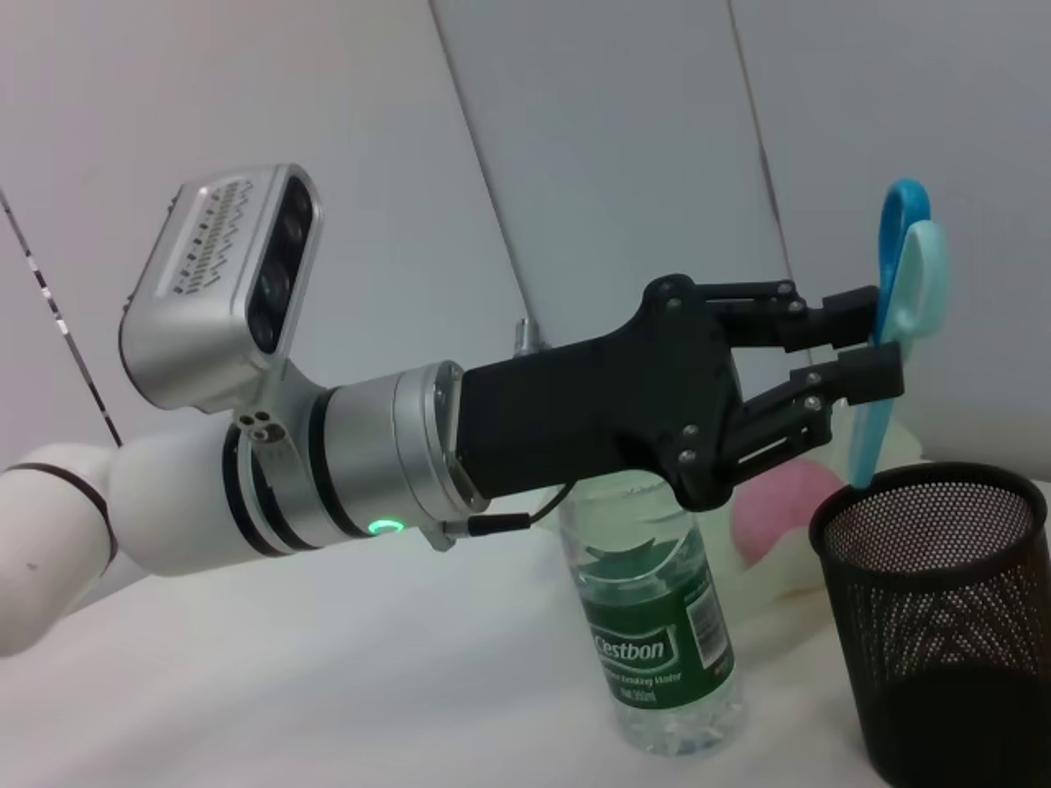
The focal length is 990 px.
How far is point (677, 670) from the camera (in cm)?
42.5
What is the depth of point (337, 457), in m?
0.36
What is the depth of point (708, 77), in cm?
66.0
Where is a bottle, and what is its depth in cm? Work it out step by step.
Location: (633, 545)
Edge pixels: (591, 630), (716, 596)
Apparent size = √((716 - 591)² + (630 - 596)²) = 130 px
Physical size ≈ 5.6 cm
Distance from the camera = focal length · physical size / apparent size = 990 · 5.6 / 130 = 42.6 cm
